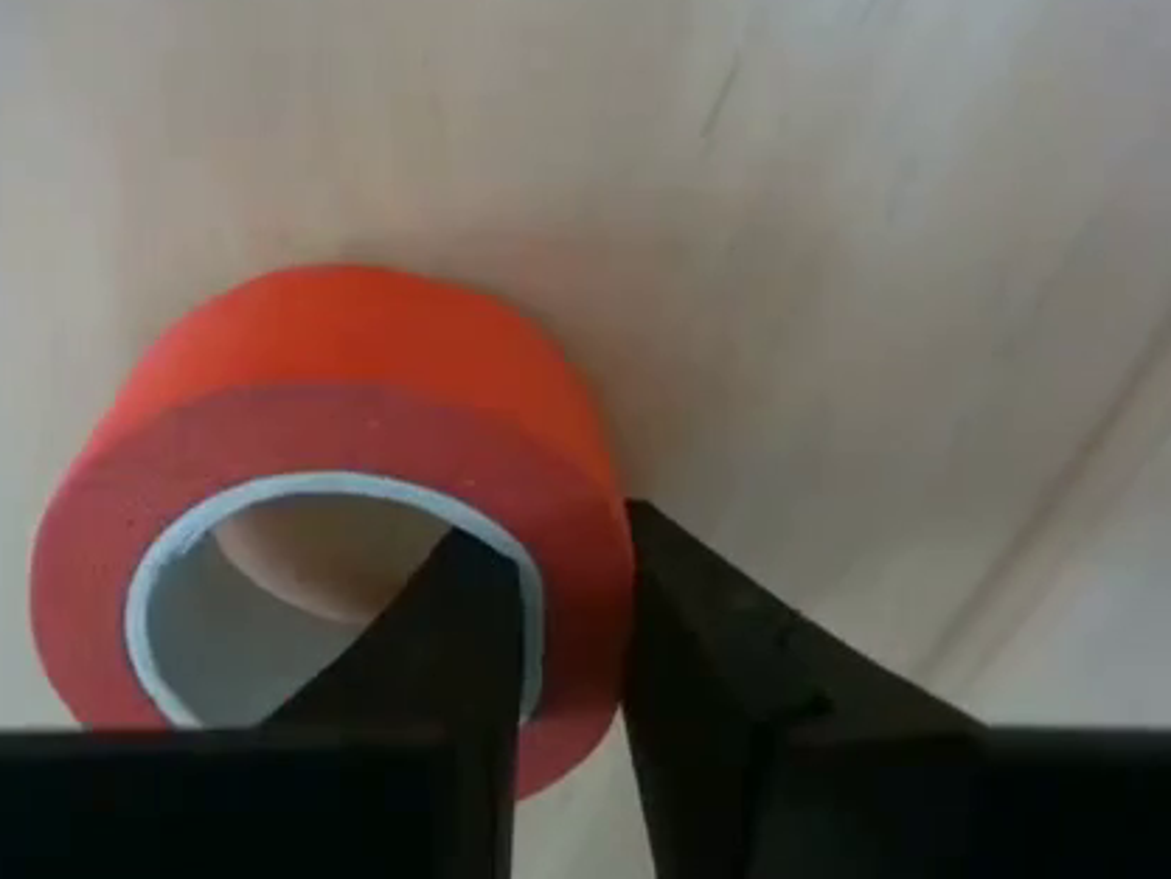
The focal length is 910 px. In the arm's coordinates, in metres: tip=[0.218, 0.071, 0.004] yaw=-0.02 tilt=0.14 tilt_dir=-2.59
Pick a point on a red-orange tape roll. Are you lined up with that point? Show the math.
Red-orange tape roll: at (327, 520)
Spot straight below the gripper: (566, 540)
Gap right in the image: about -0.028 m
Gap up in the image: about 0.003 m
Image right, in the arm's axes = (cos(yaw), sin(yaw)) = (cos(-0.02), sin(-0.02)) = (1.000, -0.020)
Image up, in the arm's axes = (-sin(yaw), cos(yaw)) = (0.020, 1.000)
Move = gap right * image right + gap up * image up = -0.028 * (1.000, -0.020) + 0.003 * (0.020, 1.000) = (-0.028, 0.004) m
Goal = tip + move = (0.218, 0.071) + (-0.028, 0.004) = (0.190, 0.075) m
Length of the move = sqrt((-0.028)^2 + 0.004^2) = 0.028 m
Lined up (within 0.02 m)? 0.028 >= 0.02, so no
